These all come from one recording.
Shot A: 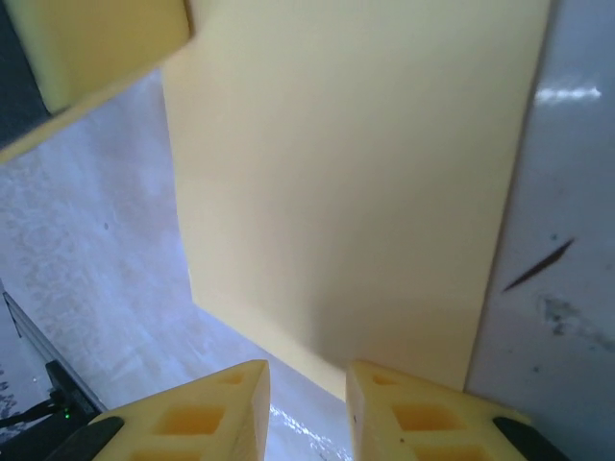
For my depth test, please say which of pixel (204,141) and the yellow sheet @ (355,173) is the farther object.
Pixel (204,141).
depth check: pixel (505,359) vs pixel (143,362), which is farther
Pixel (143,362).
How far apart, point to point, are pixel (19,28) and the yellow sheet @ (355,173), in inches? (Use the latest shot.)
2.4 in.
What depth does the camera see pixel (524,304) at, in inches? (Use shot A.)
2.4 in.
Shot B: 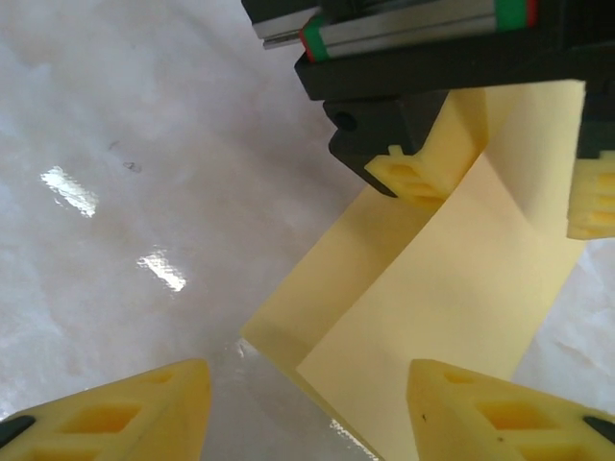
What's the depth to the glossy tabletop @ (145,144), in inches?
5.2 in.
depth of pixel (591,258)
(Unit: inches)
7.3 in.
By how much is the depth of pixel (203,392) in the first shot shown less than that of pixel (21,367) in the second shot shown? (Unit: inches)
1.5 in.
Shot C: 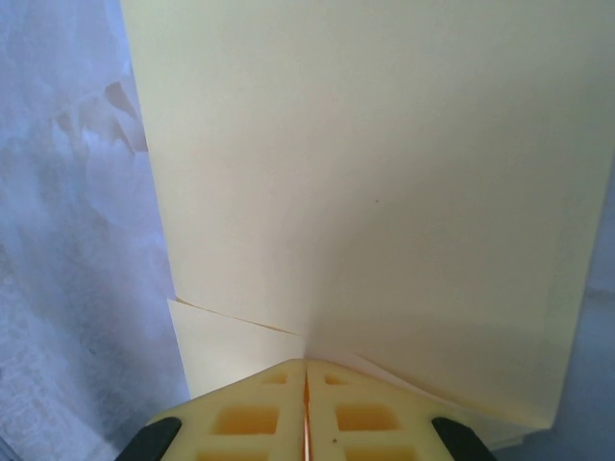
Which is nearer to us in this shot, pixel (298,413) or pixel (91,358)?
Pixel (298,413).
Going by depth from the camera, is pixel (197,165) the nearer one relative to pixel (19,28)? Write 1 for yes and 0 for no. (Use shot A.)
0
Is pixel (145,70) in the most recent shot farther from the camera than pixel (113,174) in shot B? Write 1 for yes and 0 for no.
0
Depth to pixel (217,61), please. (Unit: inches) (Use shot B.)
5.7 in.
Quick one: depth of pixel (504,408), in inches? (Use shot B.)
2.8 in.
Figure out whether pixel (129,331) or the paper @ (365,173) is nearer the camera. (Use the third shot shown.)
The paper @ (365,173).
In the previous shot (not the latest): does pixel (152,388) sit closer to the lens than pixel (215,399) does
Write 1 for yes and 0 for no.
1
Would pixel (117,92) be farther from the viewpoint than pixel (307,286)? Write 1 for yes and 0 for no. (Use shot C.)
1
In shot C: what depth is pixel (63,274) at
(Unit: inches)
6.5 in.
